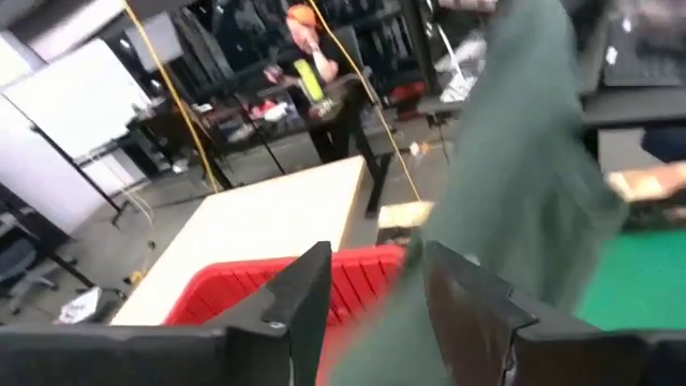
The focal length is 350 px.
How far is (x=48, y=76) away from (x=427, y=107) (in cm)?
231.8

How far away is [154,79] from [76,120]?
22.18 inches

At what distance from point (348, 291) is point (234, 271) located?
0.22 m

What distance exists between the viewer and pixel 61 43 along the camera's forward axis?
195.1 cm

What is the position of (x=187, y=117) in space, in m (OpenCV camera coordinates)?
(-0.755, -0.375, 1.642)

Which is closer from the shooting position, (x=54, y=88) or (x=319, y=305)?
(x=319, y=305)

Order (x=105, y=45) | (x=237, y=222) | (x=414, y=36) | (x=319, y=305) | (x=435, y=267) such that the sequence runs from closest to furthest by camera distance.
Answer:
(x=319, y=305) < (x=435, y=267) < (x=414, y=36) < (x=237, y=222) < (x=105, y=45)

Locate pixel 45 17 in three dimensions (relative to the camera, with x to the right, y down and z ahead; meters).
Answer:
(-1.643, -0.976, 1.881)

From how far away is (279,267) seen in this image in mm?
620

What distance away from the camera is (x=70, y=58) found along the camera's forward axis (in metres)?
1.99

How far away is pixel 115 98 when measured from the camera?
7.053ft

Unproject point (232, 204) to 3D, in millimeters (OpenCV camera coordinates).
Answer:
(-458, 32, 1396)

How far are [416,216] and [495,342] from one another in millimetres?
848

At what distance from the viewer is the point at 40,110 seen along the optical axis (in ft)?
6.88

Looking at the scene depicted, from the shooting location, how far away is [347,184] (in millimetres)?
1140

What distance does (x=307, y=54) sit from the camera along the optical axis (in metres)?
1.74

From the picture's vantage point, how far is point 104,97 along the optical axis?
2.13m

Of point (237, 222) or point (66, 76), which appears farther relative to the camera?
point (66, 76)

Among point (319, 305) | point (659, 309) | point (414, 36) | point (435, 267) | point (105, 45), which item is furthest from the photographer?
point (105, 45)

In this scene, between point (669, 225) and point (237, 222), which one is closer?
point (669, 225)

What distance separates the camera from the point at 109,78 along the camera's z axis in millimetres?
2088

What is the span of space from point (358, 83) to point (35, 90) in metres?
1.92

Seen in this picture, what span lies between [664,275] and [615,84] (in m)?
0.38
